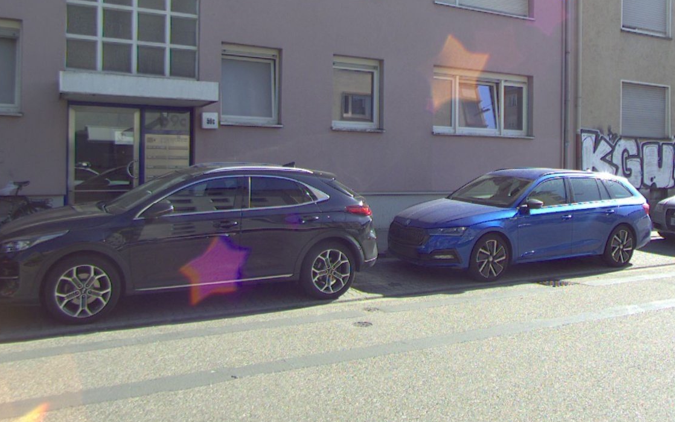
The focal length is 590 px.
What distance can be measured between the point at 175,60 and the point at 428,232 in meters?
5.69

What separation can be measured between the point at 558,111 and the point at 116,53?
10180mm

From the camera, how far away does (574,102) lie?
47.9ft

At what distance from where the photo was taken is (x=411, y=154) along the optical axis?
12654mm

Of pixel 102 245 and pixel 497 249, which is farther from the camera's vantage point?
pixel 497 249

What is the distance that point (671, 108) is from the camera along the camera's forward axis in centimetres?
1653

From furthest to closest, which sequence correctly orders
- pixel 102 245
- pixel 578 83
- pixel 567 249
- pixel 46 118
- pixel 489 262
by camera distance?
1. pixel 578 83
2. pixel 46 118
3. pixel 567 249
4. pixel 489 262
5. pixel 102 245

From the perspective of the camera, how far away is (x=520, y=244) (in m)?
8.40

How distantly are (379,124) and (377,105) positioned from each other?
42 cm

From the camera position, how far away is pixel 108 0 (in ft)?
32.3

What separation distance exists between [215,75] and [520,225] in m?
5.94

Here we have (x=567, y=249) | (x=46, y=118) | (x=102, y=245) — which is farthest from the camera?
(x=46, y=118)

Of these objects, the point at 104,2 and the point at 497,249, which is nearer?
the point at 497,249

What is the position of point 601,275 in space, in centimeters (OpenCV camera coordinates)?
(371, 87, 829)

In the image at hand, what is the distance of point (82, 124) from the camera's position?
1395 cm

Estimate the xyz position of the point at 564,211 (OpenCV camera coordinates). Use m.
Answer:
(3.36, 0.00, 8.69)

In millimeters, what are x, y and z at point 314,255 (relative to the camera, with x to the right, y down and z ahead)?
(-254, 489, 7083)

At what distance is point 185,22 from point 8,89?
3.35m

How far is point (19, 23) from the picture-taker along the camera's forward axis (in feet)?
30.5

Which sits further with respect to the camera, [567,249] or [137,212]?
[567,249]

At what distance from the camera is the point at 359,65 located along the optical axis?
12.2 meters

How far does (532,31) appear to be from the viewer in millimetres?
13925

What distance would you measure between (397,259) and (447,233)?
4.31ft
